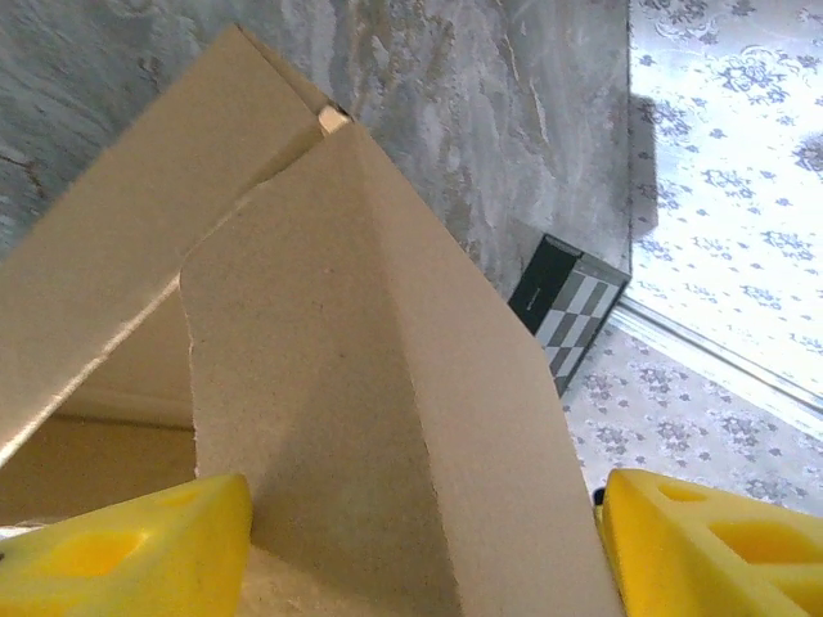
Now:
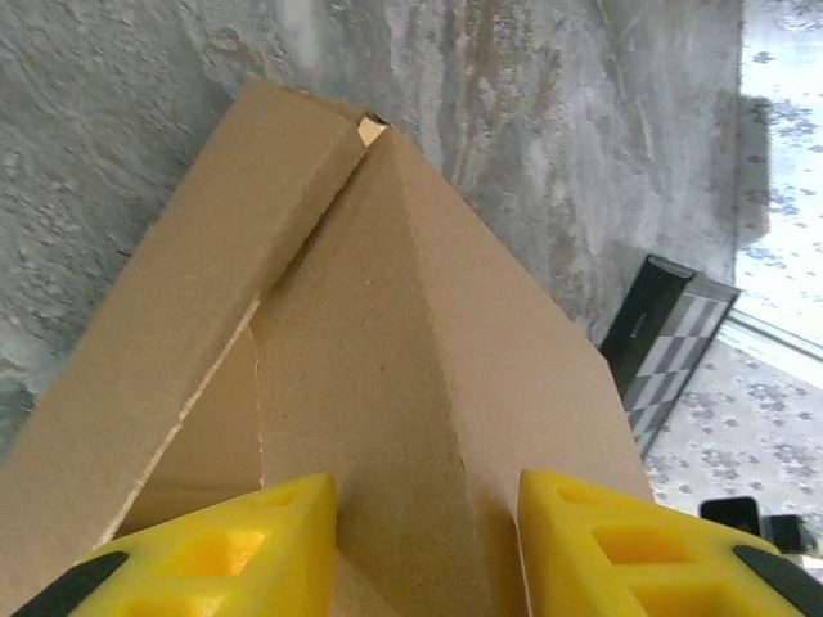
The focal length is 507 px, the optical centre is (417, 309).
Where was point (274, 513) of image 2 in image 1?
on the gripper
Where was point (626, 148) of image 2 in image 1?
[521, 127]
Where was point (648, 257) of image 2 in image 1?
[545, 236]
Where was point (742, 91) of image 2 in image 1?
[632, 90]
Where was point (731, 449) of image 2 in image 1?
[621, 427]
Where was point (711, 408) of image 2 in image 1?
[607, 390]
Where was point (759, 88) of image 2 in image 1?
[645, 88]
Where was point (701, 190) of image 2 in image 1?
[596, 179]
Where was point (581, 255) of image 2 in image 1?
[478, 224]
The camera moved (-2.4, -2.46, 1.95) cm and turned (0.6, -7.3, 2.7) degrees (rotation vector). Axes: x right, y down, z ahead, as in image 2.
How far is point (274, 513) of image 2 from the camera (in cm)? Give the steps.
Match in image 1: it moves with the camera, so can't triangulate
Estimated depth ≈ 7.4 cm
